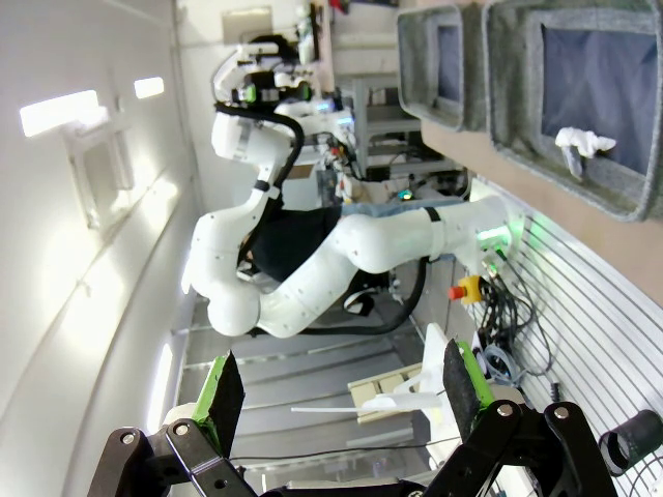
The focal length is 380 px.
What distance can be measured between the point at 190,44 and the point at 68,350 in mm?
4841

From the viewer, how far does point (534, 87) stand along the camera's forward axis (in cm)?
44.8

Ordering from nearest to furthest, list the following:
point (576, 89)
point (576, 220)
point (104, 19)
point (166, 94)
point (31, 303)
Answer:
1. point (576, 89)
2. point (576, 220)
3. point (31, 303)
4. point (104, 19)
5. point (166, 94)

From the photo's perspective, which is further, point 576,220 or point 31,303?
point 31,303

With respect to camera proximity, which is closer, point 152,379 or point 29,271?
point 29,271

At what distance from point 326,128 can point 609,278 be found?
6.251 ft

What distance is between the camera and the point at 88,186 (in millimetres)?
2196

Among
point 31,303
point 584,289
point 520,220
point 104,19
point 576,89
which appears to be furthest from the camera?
point 104,19

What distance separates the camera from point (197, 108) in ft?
16.982

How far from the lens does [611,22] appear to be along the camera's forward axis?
27.0 centimetres

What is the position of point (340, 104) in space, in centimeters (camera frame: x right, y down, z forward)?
(7.5, -96.0, 223.9)

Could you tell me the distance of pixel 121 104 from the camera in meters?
2.894

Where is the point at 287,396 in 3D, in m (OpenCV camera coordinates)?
(-0.391, 1.323, 3.471)

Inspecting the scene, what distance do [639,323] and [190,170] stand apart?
5.647 metres

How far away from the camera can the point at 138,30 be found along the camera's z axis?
3.221 metres

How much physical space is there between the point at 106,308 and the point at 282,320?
6.483ft

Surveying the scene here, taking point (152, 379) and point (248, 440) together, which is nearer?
point (152, 379)

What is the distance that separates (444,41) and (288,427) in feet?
10.589

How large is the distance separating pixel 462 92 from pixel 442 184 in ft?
7.430

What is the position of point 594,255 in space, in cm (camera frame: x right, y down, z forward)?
(47.3, -0.5, 56.0)

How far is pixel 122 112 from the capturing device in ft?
9.543

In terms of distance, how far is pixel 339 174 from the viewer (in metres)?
2.523

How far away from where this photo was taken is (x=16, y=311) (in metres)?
1.345
